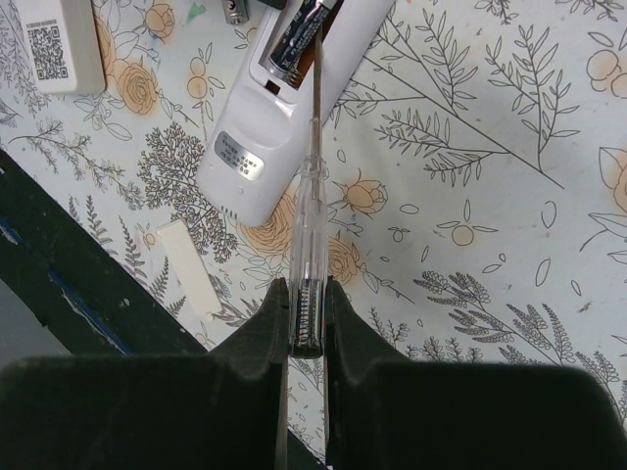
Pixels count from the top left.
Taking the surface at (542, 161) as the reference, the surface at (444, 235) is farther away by 23 millimetres.
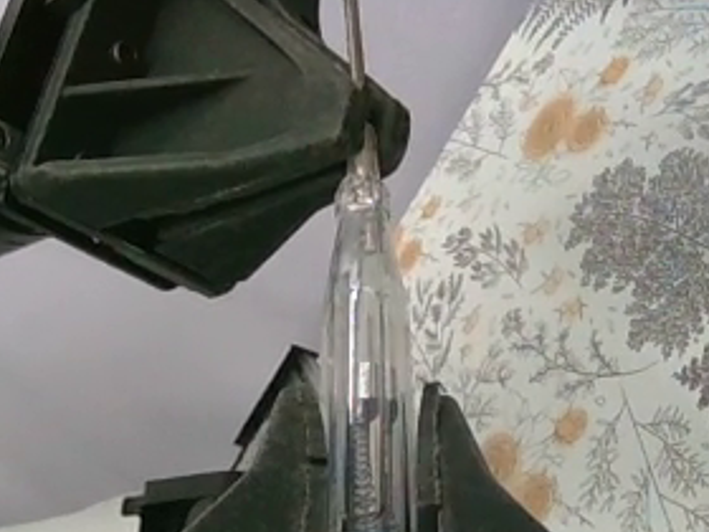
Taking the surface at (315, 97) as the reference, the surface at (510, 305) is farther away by 378 millimetres.
